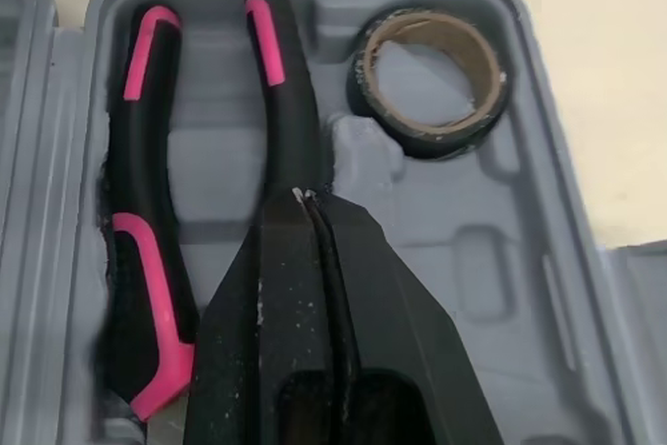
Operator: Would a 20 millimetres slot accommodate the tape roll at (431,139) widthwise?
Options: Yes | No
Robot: No
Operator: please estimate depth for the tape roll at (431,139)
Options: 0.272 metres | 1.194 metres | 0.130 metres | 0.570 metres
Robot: 0.130 metres
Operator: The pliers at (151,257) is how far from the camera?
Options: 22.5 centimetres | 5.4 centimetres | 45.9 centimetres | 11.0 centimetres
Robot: 11.0 centimetres
